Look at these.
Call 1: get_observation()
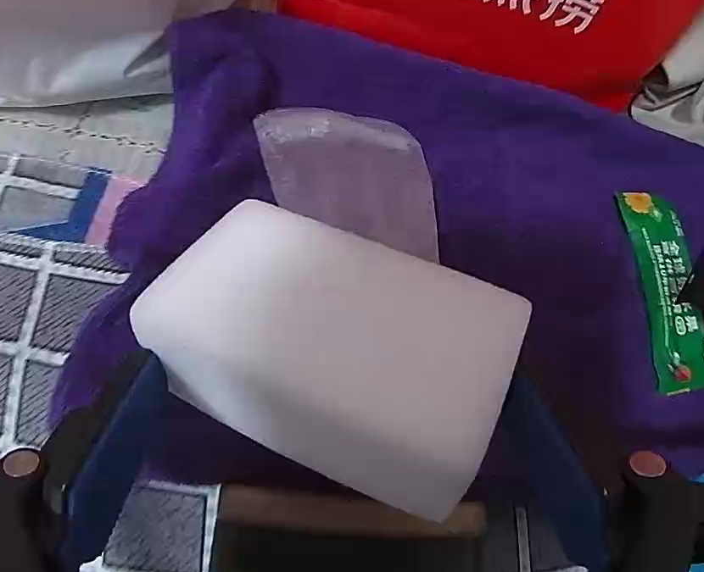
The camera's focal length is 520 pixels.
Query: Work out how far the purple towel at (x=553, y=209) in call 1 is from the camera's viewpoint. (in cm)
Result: Approx. 27.5 cm.
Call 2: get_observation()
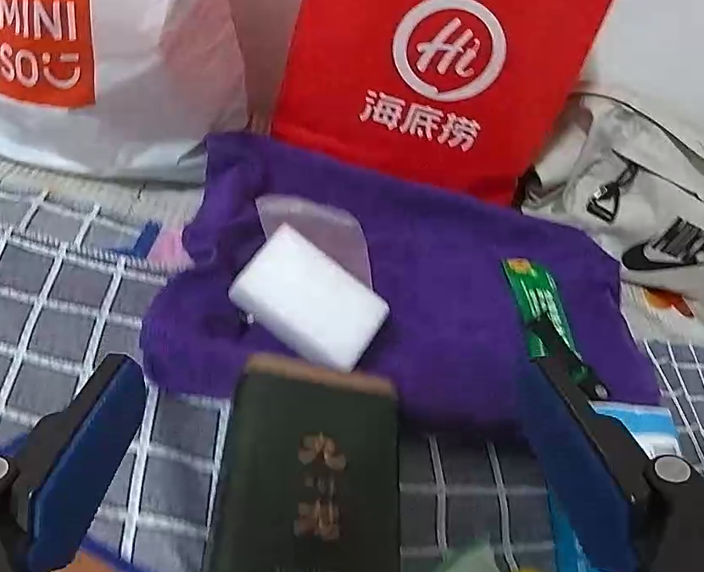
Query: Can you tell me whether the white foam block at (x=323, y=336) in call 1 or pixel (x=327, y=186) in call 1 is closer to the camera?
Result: The white foam block at (x=323, y=336) in call 1.
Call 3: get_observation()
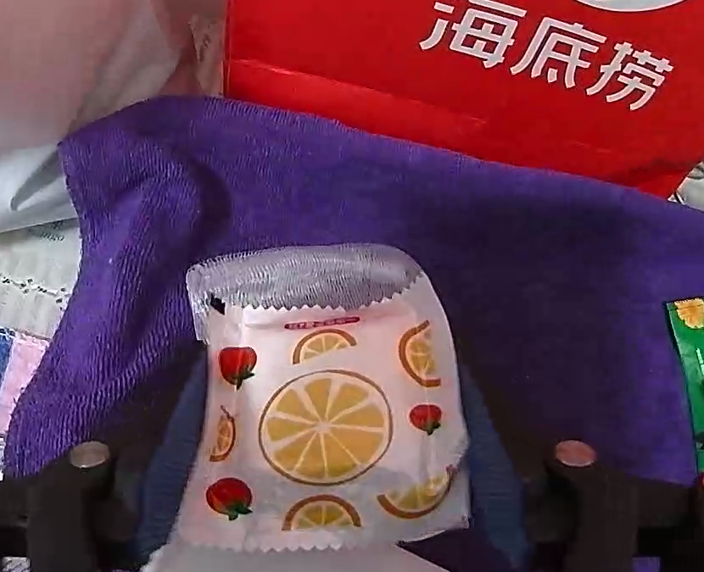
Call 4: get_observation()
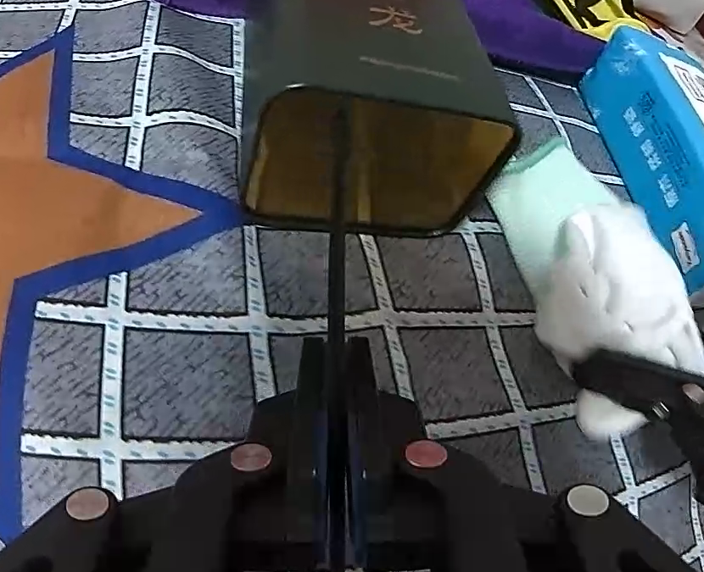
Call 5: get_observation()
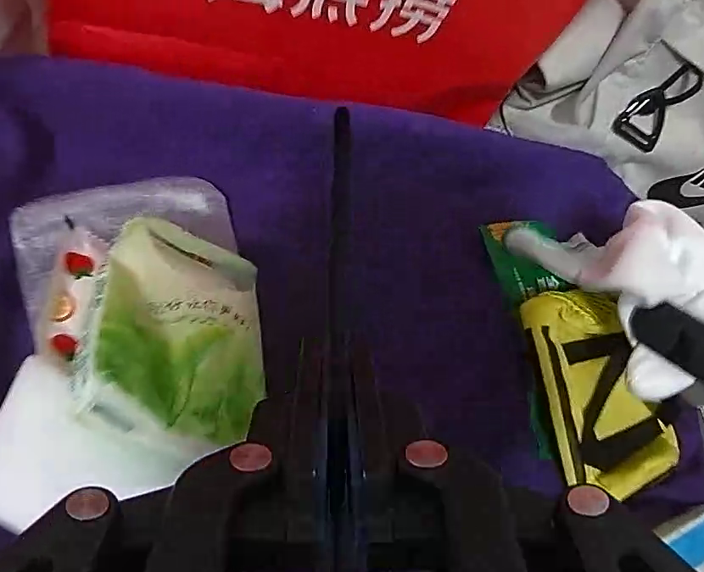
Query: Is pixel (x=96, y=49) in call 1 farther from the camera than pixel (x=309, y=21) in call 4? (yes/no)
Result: Yes.
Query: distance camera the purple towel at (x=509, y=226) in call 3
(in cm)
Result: Approx. 21.1 cm.
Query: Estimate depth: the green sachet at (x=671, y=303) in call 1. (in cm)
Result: Approx. 26.6 cm.
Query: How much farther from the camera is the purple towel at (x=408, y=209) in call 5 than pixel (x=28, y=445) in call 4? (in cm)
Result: 13.8 cm.
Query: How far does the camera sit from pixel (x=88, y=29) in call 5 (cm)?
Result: Approx. 17.3 cm.
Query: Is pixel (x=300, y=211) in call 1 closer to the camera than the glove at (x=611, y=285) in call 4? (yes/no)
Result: No.
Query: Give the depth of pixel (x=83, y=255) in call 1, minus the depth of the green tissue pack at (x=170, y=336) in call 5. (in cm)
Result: 6.1 cm.
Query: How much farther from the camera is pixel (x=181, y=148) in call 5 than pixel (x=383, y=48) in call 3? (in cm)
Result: 4.1 cm.
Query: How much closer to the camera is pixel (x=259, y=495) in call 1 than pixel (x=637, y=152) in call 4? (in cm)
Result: 11.7 cm.
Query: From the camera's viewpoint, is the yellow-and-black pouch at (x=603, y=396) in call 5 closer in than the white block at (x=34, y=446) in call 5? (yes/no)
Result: No.
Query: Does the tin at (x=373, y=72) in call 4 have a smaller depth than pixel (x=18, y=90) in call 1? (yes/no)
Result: Yes.
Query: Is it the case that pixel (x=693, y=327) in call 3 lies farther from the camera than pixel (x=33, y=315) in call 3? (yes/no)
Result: Yes.
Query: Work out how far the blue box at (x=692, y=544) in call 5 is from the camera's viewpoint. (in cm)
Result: Approx. 17.8 cm.
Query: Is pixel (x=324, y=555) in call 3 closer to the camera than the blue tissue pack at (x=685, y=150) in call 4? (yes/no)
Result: Yes.
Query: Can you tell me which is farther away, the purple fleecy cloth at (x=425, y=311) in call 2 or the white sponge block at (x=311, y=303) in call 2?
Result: The purple fleecy cloth.
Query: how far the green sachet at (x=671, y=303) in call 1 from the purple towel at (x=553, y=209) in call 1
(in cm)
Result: Approx. 9.4 cm.
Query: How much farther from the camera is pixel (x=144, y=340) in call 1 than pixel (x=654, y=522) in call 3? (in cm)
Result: 4.0 cm.
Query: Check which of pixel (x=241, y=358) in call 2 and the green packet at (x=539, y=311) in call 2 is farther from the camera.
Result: The green packet at (x=539, y=311) in call 2.
